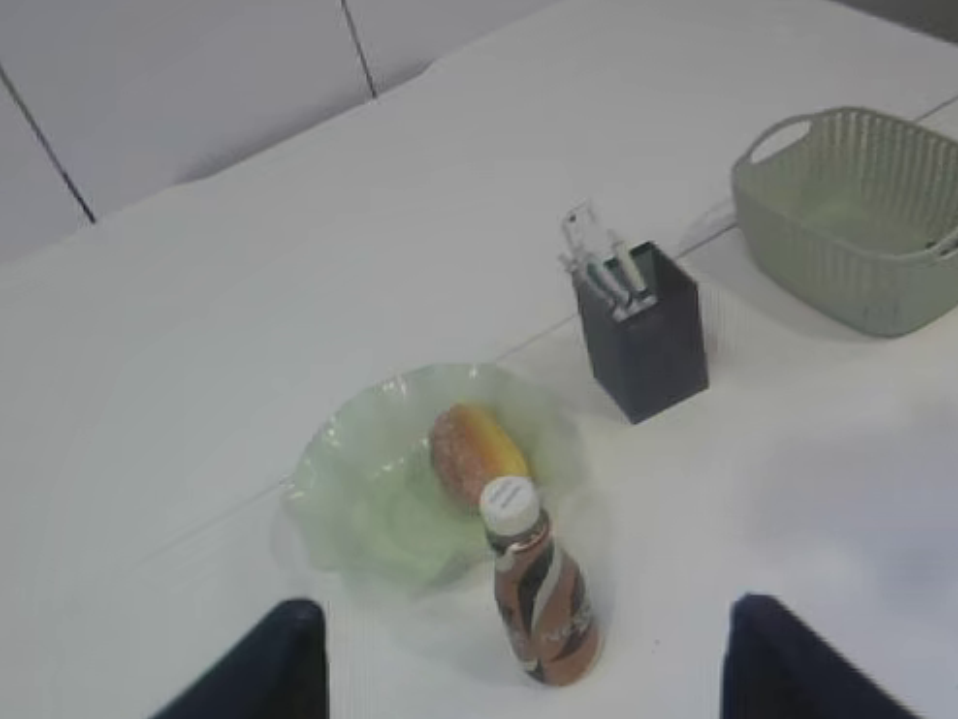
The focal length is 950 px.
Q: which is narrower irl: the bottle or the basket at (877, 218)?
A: The bottle
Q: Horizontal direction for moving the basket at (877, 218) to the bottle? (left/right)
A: Left
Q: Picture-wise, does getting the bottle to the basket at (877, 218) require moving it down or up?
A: Up
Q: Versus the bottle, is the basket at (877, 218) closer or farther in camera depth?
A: Farther
